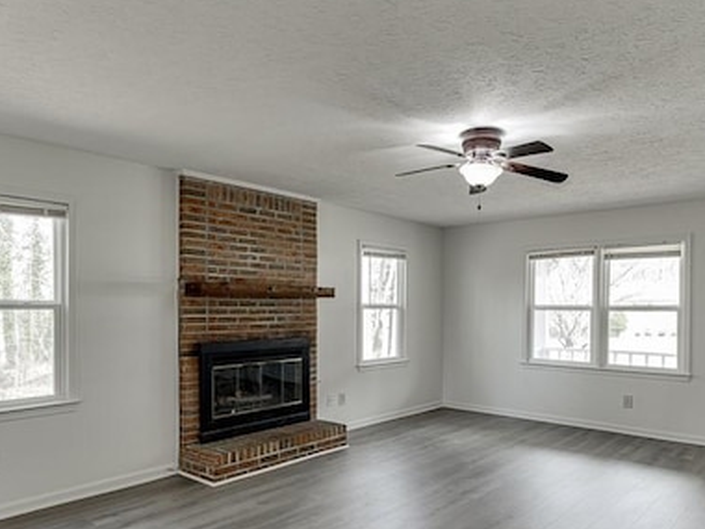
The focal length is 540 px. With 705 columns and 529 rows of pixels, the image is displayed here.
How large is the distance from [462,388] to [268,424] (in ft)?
10.5

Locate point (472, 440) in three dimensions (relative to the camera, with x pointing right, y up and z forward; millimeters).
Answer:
(1269, -1873, 5594)

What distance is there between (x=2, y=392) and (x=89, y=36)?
2597 mm

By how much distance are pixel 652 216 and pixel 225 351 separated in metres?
4.68

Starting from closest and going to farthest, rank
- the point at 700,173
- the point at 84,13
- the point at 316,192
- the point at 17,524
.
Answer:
the point at 84,13, the point at 17,524, the point at 700,173, the point at 316,192

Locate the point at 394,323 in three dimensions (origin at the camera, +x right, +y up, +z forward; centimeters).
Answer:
(54, -78, 694)

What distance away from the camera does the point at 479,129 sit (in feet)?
11.3

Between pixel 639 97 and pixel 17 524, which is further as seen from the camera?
pixel 17 524

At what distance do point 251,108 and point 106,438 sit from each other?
2764 millimetres

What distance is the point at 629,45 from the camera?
2386 millimetres

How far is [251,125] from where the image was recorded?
354 cm

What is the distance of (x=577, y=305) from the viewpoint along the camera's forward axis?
6.39 meters

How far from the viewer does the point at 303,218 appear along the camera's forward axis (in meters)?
5.76

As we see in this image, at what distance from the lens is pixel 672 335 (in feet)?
18.8

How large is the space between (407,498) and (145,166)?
335cm

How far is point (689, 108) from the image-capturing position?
10.2 ft

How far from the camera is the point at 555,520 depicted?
3.49 m

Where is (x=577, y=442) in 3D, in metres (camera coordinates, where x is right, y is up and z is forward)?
(2.35, -1.87, 5.49)

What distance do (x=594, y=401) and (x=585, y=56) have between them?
15.5 ft

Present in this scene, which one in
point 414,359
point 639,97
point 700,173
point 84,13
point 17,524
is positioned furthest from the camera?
point 414,359

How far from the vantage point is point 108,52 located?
256cm

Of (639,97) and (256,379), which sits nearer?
(639,97)

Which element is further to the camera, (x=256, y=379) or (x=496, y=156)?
(x=256, y=379)
